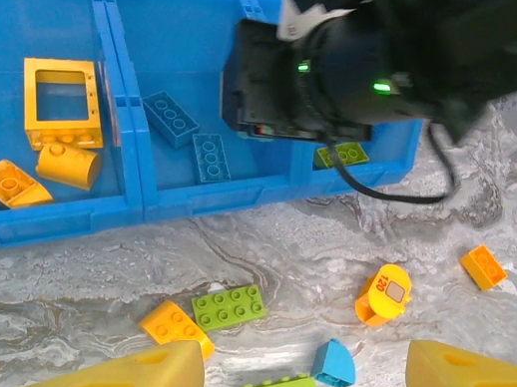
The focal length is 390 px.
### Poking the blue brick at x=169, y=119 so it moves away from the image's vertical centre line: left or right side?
right

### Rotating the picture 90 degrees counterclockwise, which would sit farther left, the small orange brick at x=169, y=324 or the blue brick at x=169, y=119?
the blue brick

